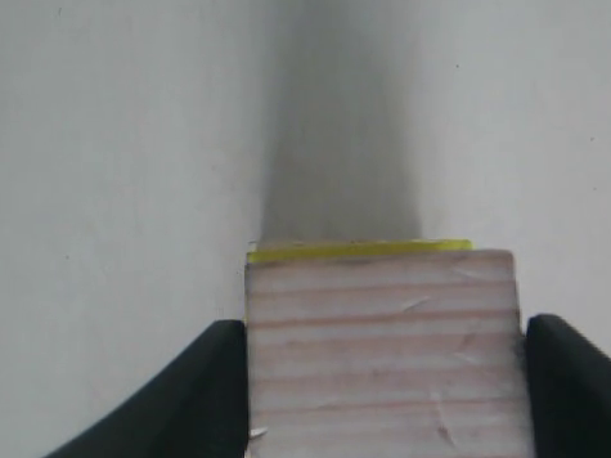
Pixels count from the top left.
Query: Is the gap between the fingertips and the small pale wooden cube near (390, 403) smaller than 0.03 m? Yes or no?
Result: yes
